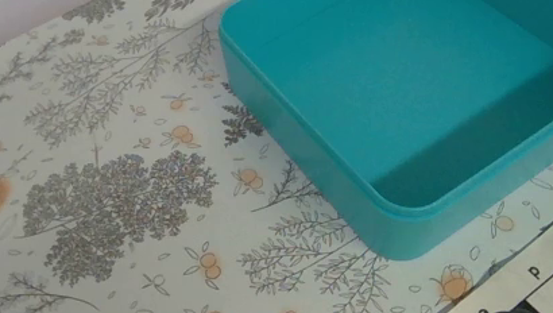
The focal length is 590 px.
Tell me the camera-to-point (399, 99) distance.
39.5 cm.

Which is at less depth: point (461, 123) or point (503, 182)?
Point (503, 182).

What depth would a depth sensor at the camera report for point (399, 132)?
38.2 cm.

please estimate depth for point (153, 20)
45.7 cm.

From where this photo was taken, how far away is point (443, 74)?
40.3 cm.

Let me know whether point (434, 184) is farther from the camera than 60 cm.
Nope.

